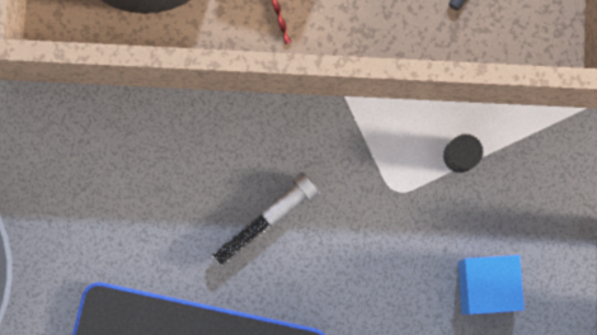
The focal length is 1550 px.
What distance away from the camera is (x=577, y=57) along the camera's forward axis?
3.231ft

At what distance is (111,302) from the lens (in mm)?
952

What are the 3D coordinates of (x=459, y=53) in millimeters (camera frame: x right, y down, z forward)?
(103, -73, 982)

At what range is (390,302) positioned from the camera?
0.97 m

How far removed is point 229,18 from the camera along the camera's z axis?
0.98 m

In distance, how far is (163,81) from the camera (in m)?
0.95

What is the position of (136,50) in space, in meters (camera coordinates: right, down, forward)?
(-0.094, -0.068, 0.902)

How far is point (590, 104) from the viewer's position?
970 millimetres

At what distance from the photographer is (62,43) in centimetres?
90.1

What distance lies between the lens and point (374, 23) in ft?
3.22

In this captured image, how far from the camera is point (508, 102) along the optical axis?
974 mm
